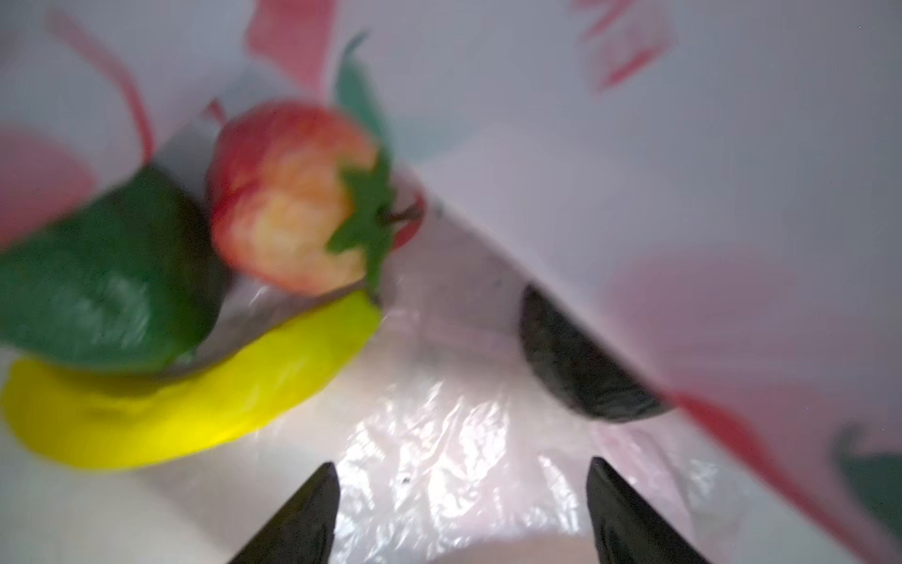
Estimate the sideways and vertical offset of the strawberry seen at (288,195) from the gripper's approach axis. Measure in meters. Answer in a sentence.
To line the gripper up with the strawberry seen at (288,195) in its own frame, it should move 0.051 m to the left and 0.069 m up.
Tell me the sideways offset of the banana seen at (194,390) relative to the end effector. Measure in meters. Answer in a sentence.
Relative to the jaws, the side-to-side position of the banana seen at (194,390) is 0.093 m to the left.
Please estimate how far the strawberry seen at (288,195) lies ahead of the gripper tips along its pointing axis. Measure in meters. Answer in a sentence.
The forward distance from the fingertips along the approach axis to the strawberry seen at (288,195) is 0.035 m.
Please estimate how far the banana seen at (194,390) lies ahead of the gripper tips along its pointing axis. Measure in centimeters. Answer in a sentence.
To be level with the banana seen at (194,390), the gripper must still advance 2.3 cm.
